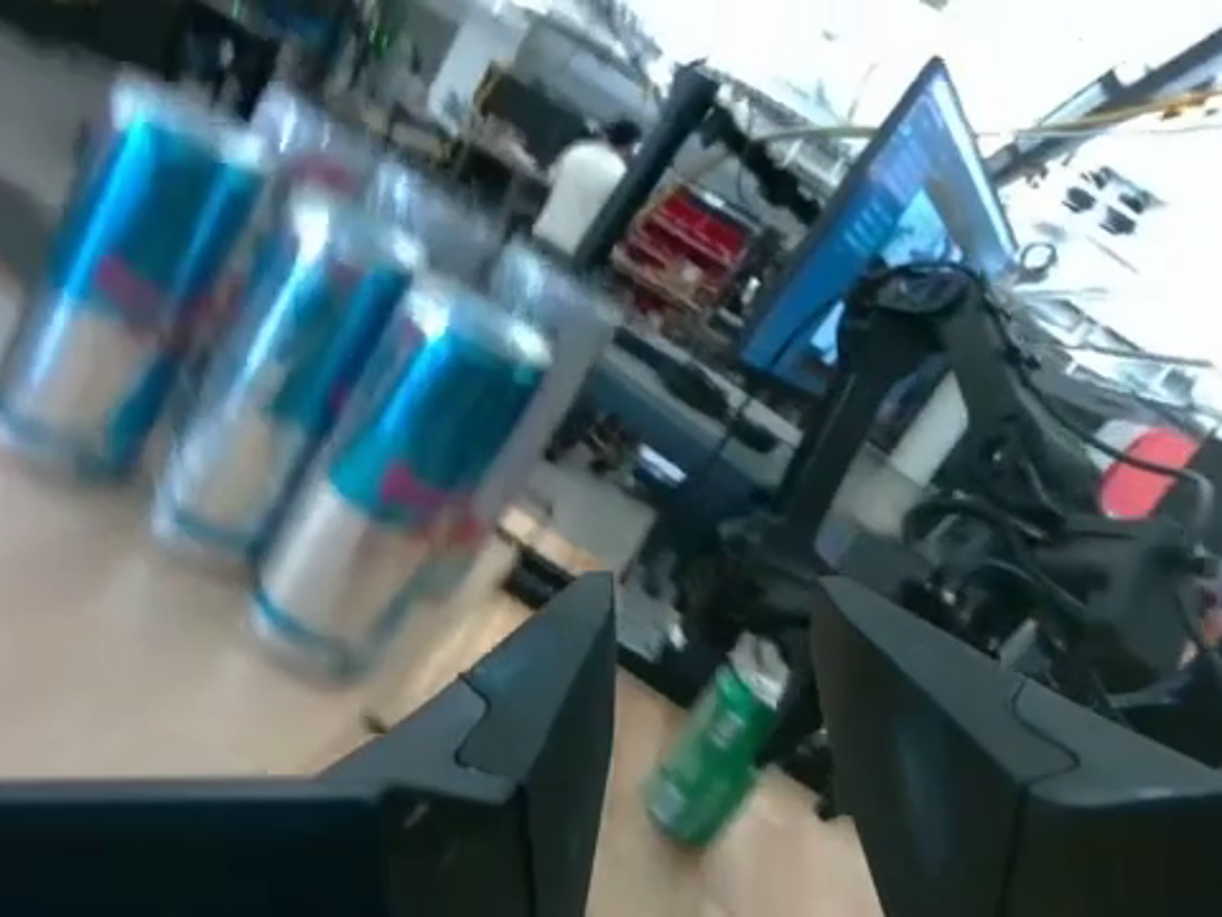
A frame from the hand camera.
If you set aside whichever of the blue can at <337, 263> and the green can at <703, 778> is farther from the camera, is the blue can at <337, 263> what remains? yes
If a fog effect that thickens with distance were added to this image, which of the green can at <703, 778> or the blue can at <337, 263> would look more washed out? the green can
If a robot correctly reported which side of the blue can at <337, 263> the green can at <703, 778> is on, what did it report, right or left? right
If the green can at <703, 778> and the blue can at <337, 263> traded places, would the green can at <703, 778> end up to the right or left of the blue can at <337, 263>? left
